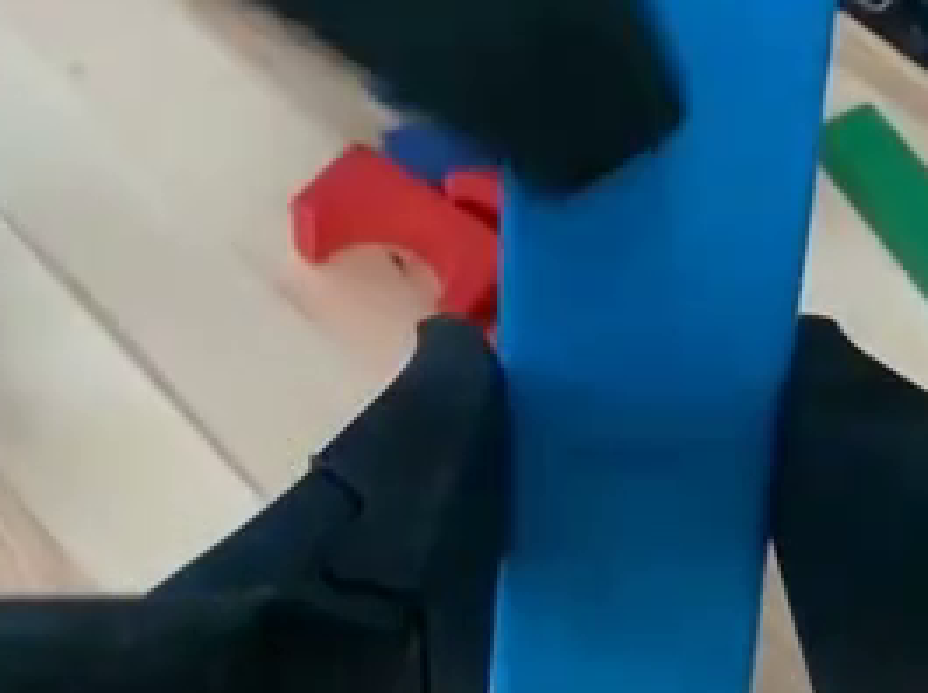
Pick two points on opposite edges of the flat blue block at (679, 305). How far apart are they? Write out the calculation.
True span ≈ 2.4 cm
Endpoints: (502, 285), (798, 320)
Apparent span = sqrt((798 - 502)^2 + (320 - 285)^2) = 298 px
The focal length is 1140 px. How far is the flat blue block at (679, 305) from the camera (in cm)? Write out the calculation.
Distance from the camera = focal length * true span / apparent span = 1140 * 2.4 / 298 = 9.2 cm
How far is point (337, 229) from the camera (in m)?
0.334
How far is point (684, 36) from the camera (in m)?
0.082
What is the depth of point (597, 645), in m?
0.100
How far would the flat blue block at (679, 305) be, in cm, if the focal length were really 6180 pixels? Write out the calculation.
Distance from the camera = focal length * true span / apparent span = 6180 * 2.4 / 298 = 49.8 cm
